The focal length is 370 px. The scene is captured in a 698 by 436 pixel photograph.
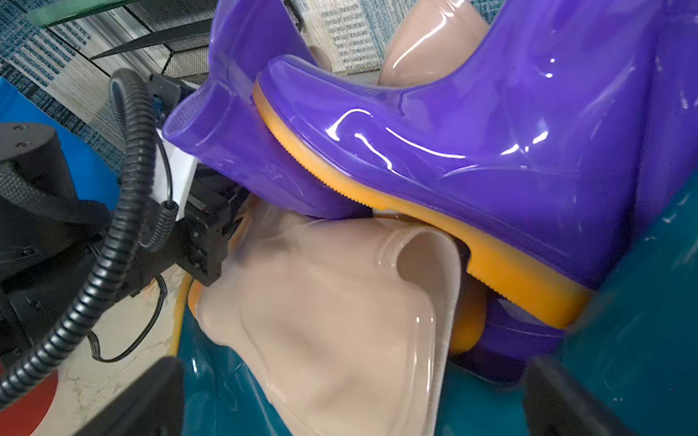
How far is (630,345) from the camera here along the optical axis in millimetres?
166

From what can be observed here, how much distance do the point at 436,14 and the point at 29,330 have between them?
325 mm

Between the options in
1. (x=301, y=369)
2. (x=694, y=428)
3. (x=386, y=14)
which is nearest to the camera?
(x=694, y=428)

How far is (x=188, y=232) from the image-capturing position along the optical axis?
30.0cm

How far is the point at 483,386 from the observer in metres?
0.253

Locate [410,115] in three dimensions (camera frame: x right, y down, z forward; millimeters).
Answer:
(35, -54, 203)

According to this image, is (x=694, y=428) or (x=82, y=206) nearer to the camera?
(x=694, y=428)

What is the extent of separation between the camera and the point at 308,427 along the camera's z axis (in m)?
0.278

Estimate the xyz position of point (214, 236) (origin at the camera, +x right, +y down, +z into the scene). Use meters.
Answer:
(-0.105, 0.012, 0.298)

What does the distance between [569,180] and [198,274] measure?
0.278m

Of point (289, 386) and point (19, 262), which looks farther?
point (289, 386)

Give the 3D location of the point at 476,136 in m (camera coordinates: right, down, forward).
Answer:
(0.067, -0.040, 0.190)

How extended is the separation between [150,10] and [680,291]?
0.790 m

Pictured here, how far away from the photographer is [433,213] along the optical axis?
21.4cm

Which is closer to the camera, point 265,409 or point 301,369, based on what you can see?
point 301,369

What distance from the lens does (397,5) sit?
0.504 meters

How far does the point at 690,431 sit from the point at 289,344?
0.239 meters

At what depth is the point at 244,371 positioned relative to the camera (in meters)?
0.367

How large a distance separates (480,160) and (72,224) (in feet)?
0.742

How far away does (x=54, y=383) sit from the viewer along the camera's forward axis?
53.9 centimetres

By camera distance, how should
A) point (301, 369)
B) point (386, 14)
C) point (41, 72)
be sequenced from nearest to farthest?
point (301, 369)
point (386, 14)
point (41, 72)

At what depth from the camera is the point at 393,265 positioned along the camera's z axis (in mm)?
214

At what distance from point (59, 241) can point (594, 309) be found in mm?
278
